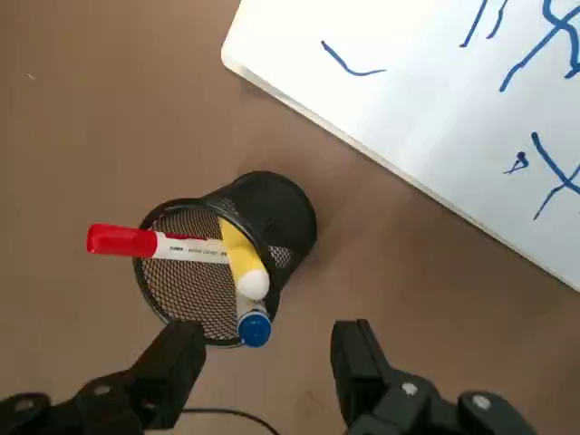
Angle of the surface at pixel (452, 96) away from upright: 90 degrees
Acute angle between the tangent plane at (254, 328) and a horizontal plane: 29 degrees
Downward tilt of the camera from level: 64 degrees
